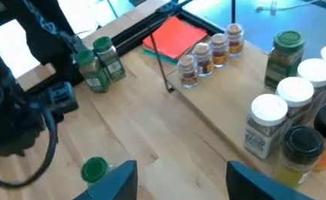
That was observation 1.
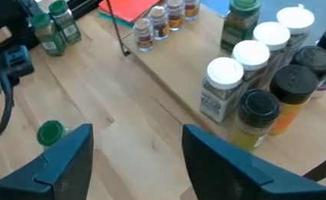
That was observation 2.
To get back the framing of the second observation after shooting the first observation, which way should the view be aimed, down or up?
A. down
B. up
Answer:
A
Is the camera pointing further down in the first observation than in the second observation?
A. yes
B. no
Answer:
B
